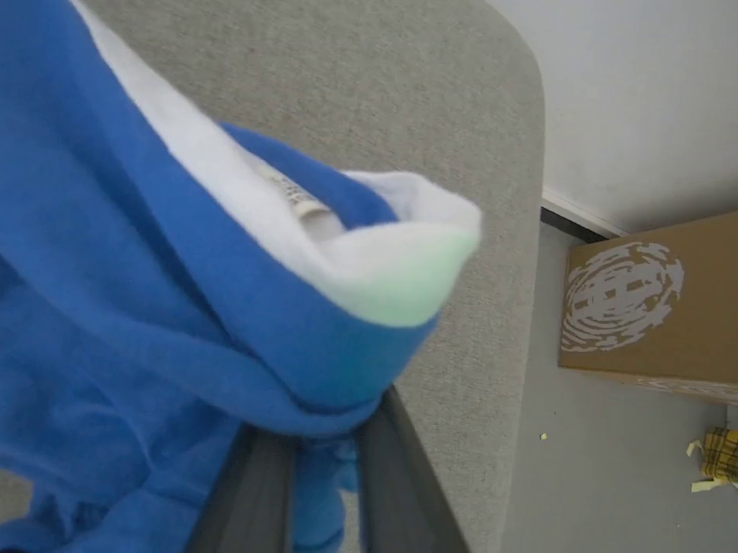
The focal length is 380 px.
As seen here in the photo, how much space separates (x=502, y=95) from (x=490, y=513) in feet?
0.943

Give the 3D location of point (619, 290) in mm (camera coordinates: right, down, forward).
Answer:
(425, 24, 687)

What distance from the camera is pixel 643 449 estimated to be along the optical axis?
31.22 inches

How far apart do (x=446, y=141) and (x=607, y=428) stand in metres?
0.750

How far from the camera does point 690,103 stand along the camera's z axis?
0.475 metres

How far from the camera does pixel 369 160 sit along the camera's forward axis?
21.6cm

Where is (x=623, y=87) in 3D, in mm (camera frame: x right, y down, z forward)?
(301, -226, 472)

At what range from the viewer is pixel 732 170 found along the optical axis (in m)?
0.566

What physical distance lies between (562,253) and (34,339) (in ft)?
2.775

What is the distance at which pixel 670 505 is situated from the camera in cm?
81.0

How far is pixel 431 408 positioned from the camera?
21.3cm

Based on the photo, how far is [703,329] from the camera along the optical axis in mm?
575

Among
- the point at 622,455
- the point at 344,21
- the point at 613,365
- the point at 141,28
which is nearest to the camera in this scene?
the point at 141,28

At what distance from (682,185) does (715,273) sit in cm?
14.3

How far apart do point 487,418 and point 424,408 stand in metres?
0.048

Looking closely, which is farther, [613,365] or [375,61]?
[613,365]

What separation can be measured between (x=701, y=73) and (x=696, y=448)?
81.1cm

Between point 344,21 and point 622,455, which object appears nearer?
point 344,21

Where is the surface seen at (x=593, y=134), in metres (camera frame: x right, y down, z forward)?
(0.313, -0.199, 0.557)

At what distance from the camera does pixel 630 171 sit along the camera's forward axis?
2.021 feet

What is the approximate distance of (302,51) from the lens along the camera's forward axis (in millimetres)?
209

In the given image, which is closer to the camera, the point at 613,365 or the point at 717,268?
the point at 717,268

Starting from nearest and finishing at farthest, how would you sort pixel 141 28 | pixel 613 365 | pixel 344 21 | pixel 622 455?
1. pixel 141 28
2. pixel 344 21
3. pixel 613 365
4. pixel 622 455
